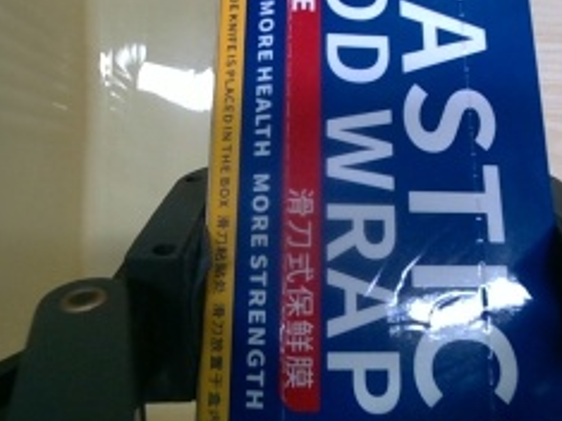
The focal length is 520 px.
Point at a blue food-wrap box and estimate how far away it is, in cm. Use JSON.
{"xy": [383, 352], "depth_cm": 7.7}
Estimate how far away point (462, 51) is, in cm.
9.1
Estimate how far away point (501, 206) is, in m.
0.084
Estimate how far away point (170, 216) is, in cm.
8.4
